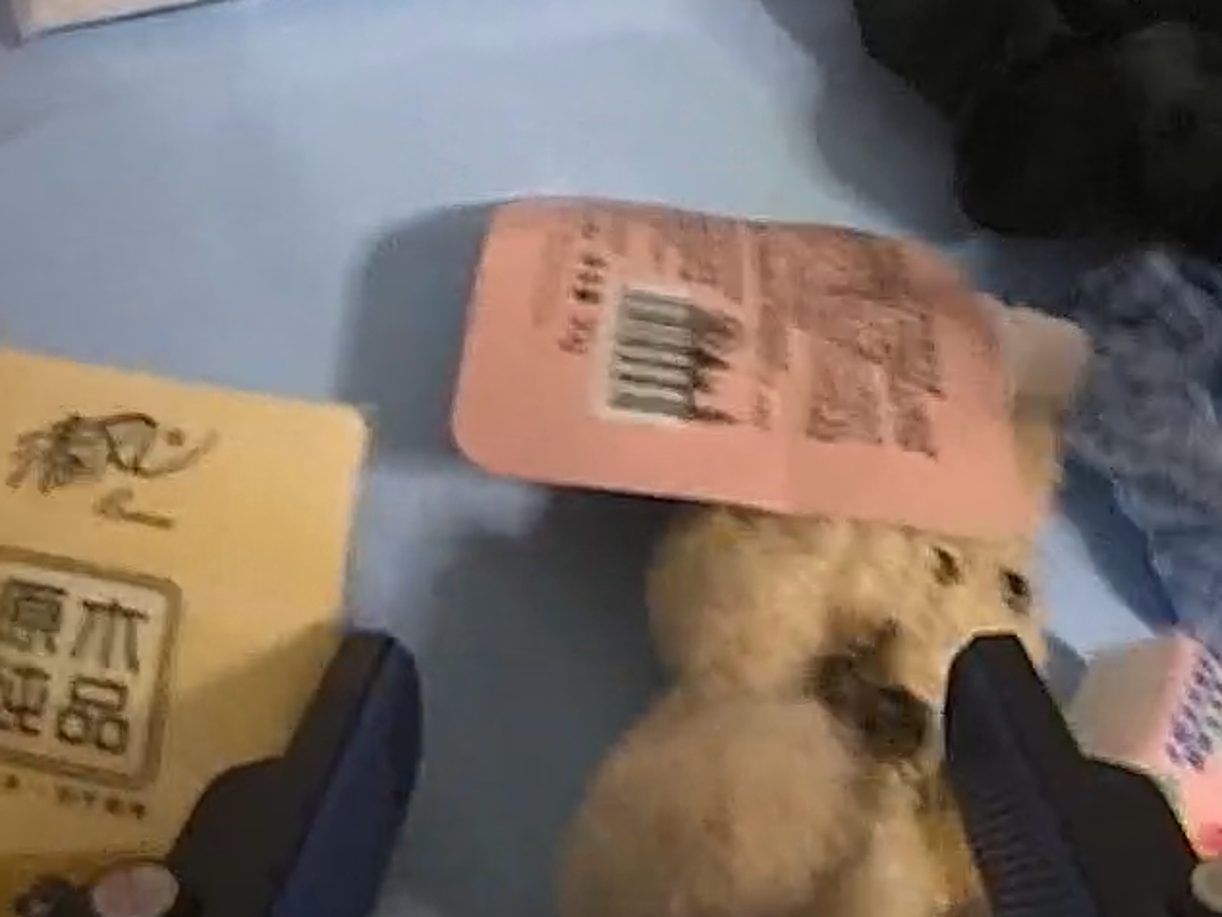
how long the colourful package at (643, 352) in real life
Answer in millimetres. It measures roughly 72 millimetres.
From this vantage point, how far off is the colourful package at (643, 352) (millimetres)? 146 millimetres or so.
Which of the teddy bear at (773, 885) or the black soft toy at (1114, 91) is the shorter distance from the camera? The teddy bear is the nearer one.
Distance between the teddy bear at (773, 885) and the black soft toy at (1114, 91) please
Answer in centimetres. Straight line: 13.9 centimetres.
